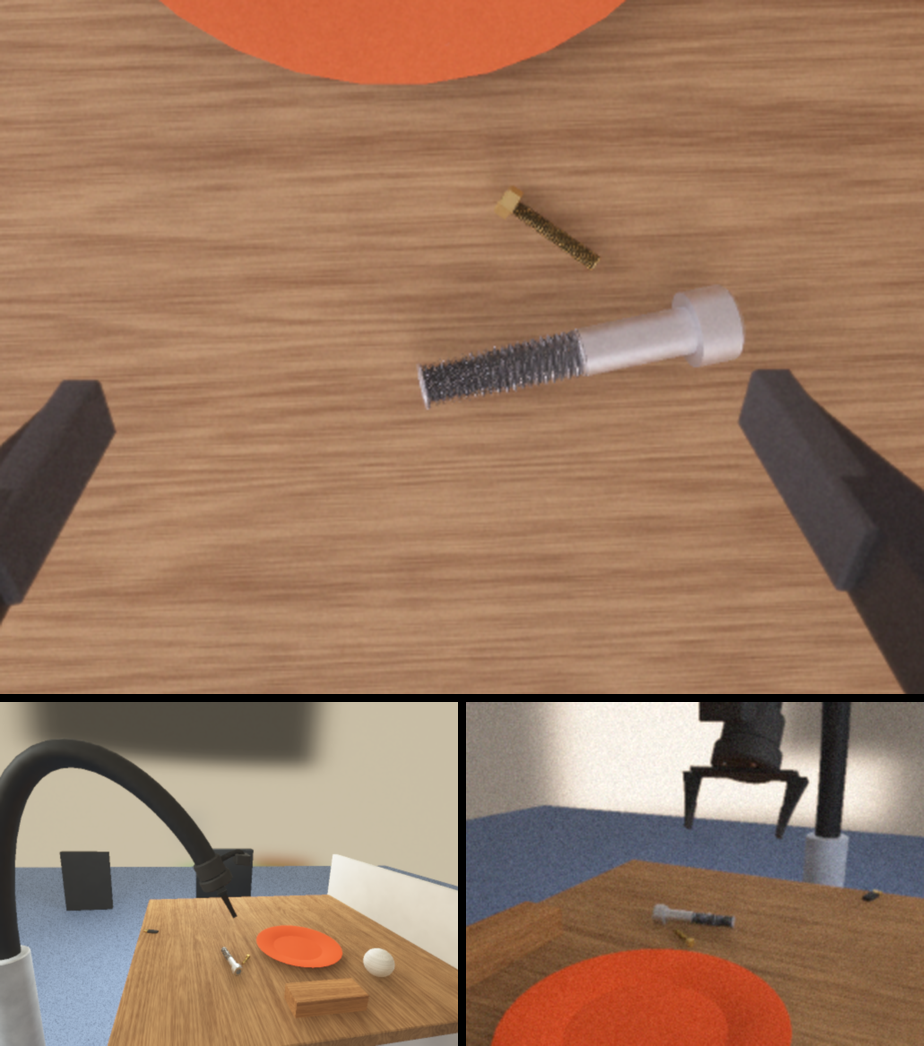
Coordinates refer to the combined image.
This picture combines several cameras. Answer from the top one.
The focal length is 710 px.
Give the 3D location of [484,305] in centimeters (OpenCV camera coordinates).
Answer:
(0.7, -1.4, 24.1)

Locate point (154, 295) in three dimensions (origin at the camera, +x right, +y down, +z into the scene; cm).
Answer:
(-10.4, -1.7, 23.4)

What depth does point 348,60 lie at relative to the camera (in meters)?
0.216

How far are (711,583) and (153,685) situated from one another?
198 mm

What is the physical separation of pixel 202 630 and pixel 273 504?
0.169ft

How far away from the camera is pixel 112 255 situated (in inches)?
9.15

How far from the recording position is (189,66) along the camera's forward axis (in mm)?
228

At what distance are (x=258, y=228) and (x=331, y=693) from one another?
163 mm

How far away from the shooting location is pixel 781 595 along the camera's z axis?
0.258 meters

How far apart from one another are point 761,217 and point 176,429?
0.694 ft

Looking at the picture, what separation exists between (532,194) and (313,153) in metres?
0.075

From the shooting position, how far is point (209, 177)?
0.760ft

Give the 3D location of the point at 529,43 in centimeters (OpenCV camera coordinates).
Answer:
(2.1, -9.4, 21.9)

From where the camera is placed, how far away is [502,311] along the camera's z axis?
242 mm

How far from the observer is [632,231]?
0.242 meters

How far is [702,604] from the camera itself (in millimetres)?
256

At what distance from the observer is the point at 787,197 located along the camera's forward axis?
24.4 centimetres
